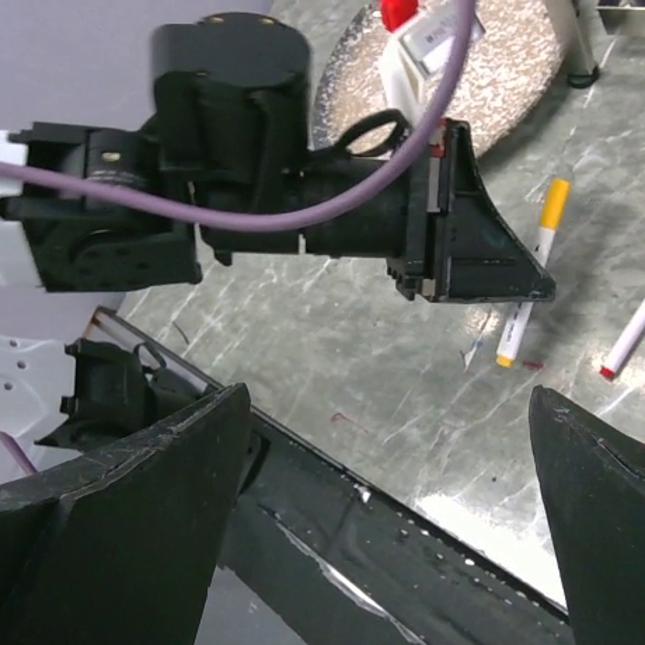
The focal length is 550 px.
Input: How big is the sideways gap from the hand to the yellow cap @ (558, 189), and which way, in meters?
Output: Right: 0.099 m
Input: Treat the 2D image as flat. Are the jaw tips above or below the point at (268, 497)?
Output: Above
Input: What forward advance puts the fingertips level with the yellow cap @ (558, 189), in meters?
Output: 0.209 m
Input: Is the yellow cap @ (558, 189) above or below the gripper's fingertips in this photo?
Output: Above
